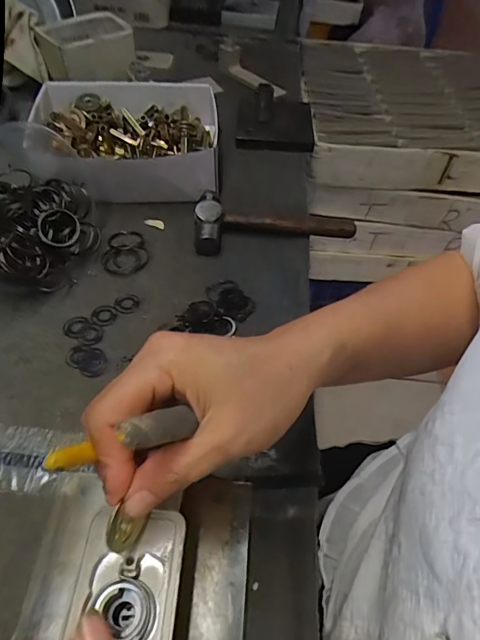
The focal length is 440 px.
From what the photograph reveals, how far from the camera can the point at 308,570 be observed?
275mm

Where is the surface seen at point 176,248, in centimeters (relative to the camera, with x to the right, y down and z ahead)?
(-6.4, -7.2, 44.1)

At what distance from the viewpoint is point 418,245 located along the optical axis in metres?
0.977

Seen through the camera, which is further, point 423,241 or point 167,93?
point 423,241

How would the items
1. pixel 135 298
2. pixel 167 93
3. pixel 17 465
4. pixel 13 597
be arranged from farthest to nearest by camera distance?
1. pixel 167 93
2. pixel 135 298
3. pixel 17 465
4. pixel 13 597

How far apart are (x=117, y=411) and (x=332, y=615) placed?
20.6cm

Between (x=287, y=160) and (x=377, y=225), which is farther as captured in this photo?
(x=377, y=225)

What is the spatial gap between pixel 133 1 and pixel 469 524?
33.07 inches

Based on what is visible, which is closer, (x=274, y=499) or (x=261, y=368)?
(x=261, y=368)

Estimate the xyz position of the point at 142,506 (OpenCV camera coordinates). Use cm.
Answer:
(-4.4, 8.3, 19.8)

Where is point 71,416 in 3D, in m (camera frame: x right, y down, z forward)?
(-0.127, 0.073, 0.333)

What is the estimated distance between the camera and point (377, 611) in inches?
9.51

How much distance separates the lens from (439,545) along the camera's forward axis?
190 mm

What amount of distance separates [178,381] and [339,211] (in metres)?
0.799

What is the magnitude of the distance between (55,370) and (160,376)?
0.644 feet

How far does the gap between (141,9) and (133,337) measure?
2.047ft

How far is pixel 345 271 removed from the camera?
3.383 feet

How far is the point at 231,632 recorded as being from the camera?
24.1cm

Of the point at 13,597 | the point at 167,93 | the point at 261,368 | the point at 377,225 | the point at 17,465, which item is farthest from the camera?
the point at 377,225

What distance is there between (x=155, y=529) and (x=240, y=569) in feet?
0.224

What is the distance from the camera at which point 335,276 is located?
104.6cm

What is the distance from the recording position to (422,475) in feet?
0.693

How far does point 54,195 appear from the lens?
1.329ft
